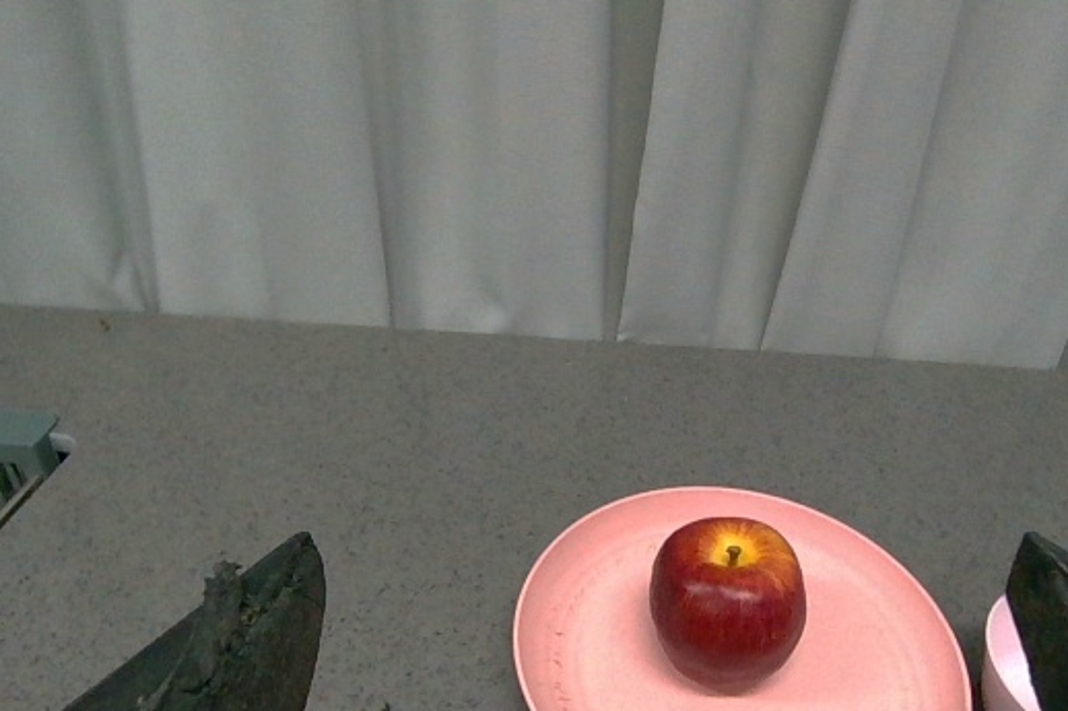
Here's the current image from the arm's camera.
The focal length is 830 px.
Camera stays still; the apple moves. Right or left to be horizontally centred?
left

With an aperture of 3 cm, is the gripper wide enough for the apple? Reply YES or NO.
NO.

